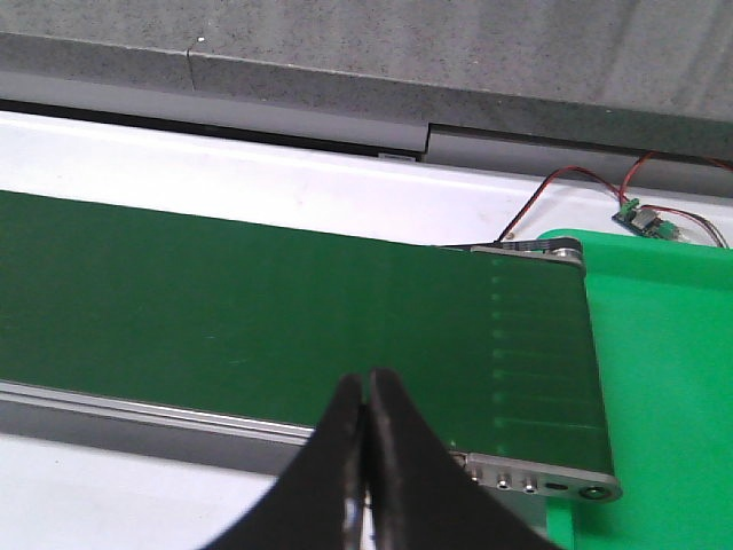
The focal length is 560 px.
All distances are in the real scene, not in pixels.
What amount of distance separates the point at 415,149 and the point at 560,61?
159mm

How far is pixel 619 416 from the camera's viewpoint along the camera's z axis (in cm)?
39.1

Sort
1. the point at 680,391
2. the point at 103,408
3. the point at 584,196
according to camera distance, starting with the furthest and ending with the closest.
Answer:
the point at 584,196 > the point at 680,391 > the point at 103,408

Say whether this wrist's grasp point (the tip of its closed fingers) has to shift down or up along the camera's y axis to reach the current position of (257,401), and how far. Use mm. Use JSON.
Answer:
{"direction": "down", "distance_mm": 46}

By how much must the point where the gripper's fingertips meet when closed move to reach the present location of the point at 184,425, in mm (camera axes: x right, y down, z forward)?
(-100, 57, 193)

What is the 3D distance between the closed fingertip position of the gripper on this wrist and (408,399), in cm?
2.3

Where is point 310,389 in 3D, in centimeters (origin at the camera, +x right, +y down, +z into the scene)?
(-2.9, 7.2, 32.0)

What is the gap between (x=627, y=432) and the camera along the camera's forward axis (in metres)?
0.383

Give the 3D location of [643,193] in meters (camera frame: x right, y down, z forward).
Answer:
(0.277, -0.068, 0.562)

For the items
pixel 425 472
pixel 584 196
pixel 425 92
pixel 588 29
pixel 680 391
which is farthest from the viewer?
pixel 588 29

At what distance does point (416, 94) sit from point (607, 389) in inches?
11.48

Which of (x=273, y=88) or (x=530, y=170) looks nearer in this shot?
(x=273, y=88)

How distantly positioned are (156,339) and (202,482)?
93 mm

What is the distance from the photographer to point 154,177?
0.539 metres

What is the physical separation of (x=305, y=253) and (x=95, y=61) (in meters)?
0.309

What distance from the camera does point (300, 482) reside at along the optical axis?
0.242 feet

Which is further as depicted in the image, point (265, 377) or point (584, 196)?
point (584, 196)

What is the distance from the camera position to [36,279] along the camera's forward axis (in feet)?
1.186

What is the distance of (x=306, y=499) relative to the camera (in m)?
0.070

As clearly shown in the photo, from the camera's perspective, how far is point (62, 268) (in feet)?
1.209

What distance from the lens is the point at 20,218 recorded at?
396mm

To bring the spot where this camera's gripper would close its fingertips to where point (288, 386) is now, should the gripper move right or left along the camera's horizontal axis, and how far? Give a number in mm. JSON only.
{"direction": "left", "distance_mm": 45}

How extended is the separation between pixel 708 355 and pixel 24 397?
0.462 m

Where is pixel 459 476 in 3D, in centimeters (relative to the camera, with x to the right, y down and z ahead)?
(1.3, 2.8, 7.5)

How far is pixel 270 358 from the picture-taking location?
0.333m

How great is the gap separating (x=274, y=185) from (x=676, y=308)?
1.198 feet

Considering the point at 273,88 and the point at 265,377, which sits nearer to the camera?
the point at 265,377
